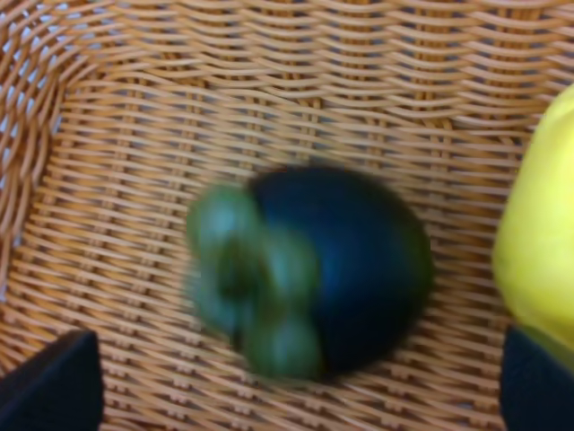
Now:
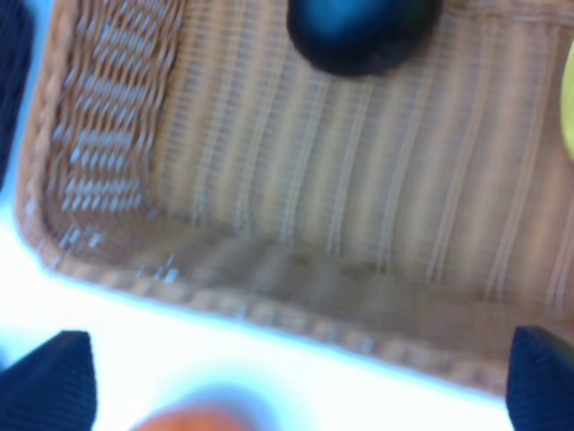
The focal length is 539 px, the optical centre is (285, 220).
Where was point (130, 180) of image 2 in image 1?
out of view
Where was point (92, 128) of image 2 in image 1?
out of view
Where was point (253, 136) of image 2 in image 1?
[139, 273]
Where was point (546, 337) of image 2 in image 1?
on the gripper
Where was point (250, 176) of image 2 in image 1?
[133, 328]
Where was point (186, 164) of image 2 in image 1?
[48, 310]
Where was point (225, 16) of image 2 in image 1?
[110, 119]
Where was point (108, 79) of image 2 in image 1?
out of view
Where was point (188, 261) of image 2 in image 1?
out of view
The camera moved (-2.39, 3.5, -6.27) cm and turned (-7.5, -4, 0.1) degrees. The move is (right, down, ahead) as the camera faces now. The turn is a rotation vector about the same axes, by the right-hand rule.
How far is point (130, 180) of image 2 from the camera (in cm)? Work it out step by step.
Same point in image 1: out of view, so can't triangulate
Depth ≈ 27.4 cm
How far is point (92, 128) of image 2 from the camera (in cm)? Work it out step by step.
Same point in image 1: out of view, so can't triangulate
Depth ≈ 25.0 cm
